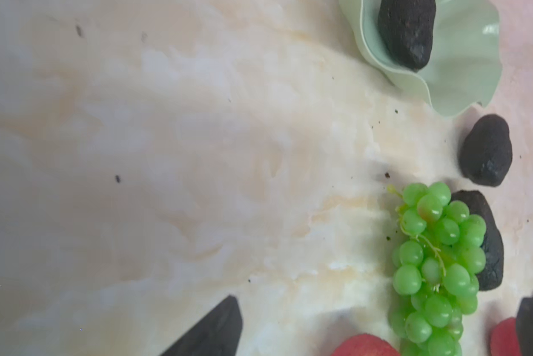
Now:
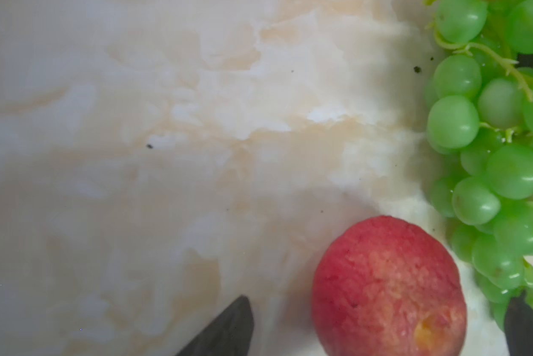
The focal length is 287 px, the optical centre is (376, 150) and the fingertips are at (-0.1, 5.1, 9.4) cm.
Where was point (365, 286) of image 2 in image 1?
out of view
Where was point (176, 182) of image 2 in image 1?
[257, 303]
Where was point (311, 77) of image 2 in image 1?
[332, 242]
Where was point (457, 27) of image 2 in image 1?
[412, 228]
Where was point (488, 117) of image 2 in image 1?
[426, 277]
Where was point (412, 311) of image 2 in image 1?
out of view
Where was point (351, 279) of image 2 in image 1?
out of view
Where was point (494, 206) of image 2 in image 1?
[428, 331]
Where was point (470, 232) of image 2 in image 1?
[414, 349]
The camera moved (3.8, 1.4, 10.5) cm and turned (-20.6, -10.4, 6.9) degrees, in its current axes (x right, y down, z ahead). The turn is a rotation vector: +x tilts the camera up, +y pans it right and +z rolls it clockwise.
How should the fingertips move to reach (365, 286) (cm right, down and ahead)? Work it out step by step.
In image 1: out of view, so can't triangulate
Depth ≈ 9.0 cm
Right of the camera ≈ -0.4 cm
Down from the camera ≈ 4.0 cm
From the fingertips = (right, down, depth) − fingertips = (-0.4, 4.0, 9.0) − (-0.1, 5.1, 9.4) = (-0.3, -1.1, -0.4) cm
Would the fingertips close on that exact spot? maybe
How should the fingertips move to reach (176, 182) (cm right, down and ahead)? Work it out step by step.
In image 1: (257, 303)
Lens distortion: small
Corrected for the turn = (257, 303) rotated by (20.6, 10.4, -6.9) degrees = (335, 191)
Parallax in x = 335 − 176 = 159 px
Pixels from centre = 335 − 376 = -41 px
Depth = (focal length × move right − pixels from centre × move ahead) / parallax = (287 × 3.8 − (-41) × 10.5) / 159 = (1090.6 − (-430.5)) / 159 = 1521.1 / 159 = 9.6 cm
Right of the camera = (x − centre x) × depth / focal length = (176 − 376) × 9.6 / 287 = -6.7 cm
Down from the camera = (y − centre y) × depth / focal length = (182 − 150) × 9.6 / 287 = 1.1 cm
From the fingertips = (right, down, depth) − fingertips = (-6.7, 1.1, 9.6) − (-0.1, 5.1, 9.4) = (-6.6, -4.0, 0.2) cm
Would the fingertips close on that exact spot? no
